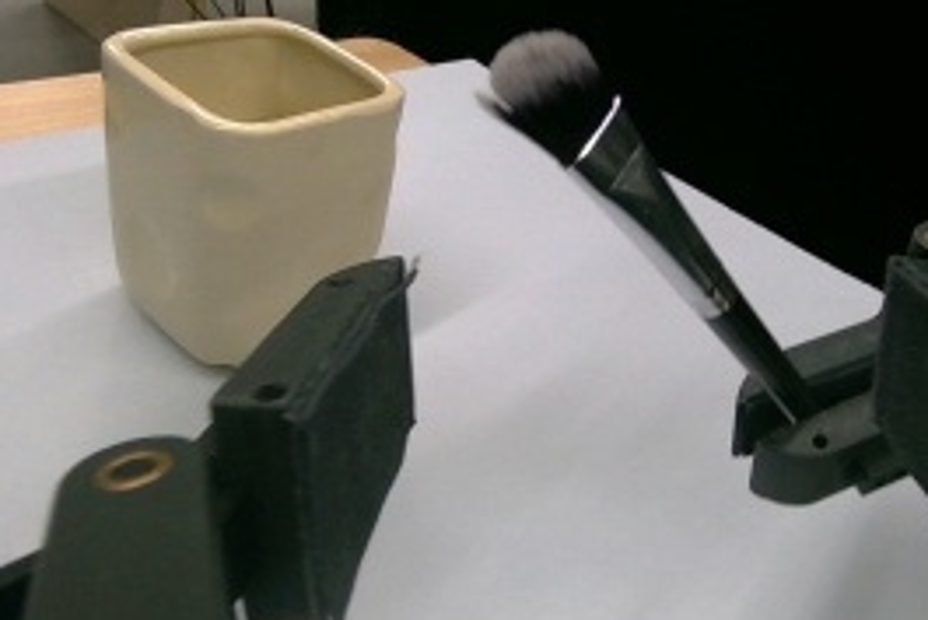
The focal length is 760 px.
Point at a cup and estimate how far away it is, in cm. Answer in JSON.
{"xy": [204, 236], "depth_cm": 24.5}
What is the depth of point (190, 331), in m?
0.273
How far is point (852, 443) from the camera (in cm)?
14.6
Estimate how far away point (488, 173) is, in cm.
47.1
